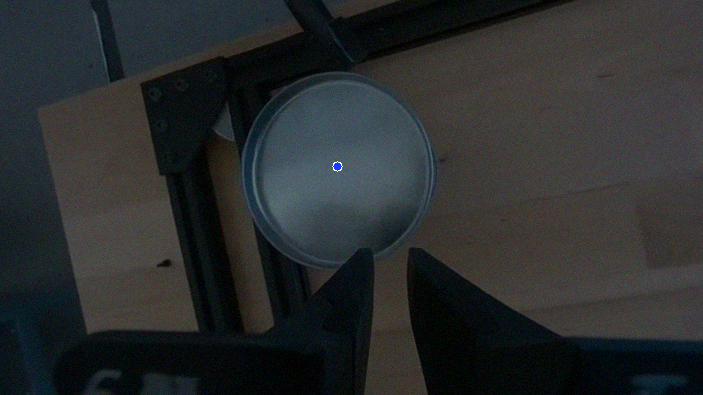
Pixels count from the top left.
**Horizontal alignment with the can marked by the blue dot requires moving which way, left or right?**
left

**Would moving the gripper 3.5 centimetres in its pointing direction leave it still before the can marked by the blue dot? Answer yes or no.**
no

